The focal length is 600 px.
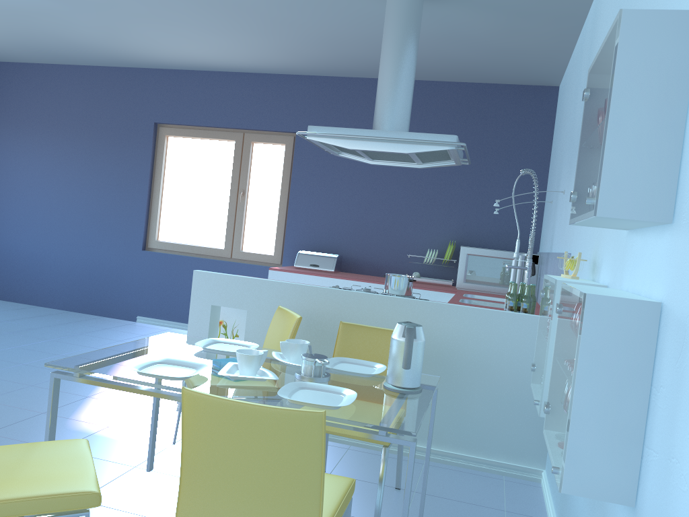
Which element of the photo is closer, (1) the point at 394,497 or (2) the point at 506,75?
(1) the point at 394,497

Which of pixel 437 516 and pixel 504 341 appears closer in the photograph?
pixel 437 516

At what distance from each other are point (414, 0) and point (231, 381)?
7.80ft

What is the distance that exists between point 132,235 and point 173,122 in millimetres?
1186

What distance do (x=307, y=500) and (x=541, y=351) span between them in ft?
3.56

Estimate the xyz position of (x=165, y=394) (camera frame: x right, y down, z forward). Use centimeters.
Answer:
(-54, 41, 180)

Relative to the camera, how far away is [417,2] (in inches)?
129

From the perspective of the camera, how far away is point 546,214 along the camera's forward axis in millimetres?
4737

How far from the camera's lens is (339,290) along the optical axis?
313cm

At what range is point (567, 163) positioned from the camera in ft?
11.7

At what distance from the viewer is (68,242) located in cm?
610

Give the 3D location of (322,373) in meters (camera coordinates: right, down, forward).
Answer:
(-0.07, 0.38, 2.00)

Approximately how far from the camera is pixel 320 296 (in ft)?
10.4

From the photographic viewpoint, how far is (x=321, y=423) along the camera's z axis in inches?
51.9

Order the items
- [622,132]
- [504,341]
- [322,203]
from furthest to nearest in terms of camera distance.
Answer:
1. [322,203]
2. [504,341]
3. [622,132]

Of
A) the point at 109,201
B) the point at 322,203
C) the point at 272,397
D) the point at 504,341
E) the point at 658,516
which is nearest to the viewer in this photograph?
the point at 658,516

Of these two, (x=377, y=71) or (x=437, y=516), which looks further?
(x=377, y=71)

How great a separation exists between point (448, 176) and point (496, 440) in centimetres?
274

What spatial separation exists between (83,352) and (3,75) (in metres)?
3.58

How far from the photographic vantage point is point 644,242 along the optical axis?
1.50 meters

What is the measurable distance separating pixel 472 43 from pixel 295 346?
2858 mm

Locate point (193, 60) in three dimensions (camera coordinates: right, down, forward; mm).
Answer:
(-1361, -1785, 5374)

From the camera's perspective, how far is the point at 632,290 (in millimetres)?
1561
